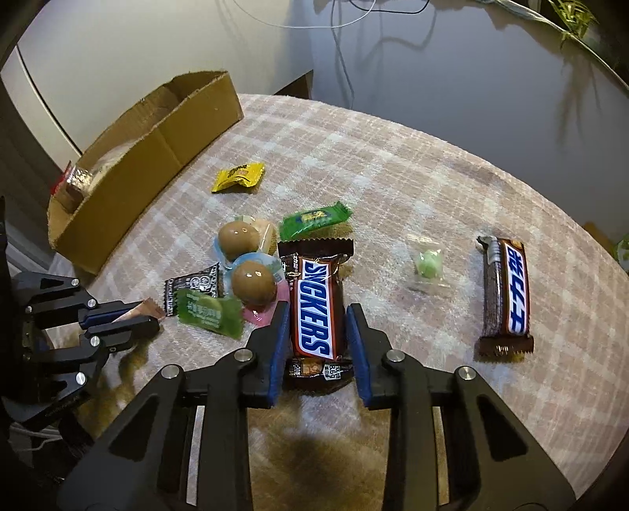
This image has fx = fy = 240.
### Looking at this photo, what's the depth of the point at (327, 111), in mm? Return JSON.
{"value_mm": 229}

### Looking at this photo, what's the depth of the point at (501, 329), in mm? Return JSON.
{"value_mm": 97}

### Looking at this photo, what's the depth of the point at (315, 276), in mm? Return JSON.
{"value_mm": 122}

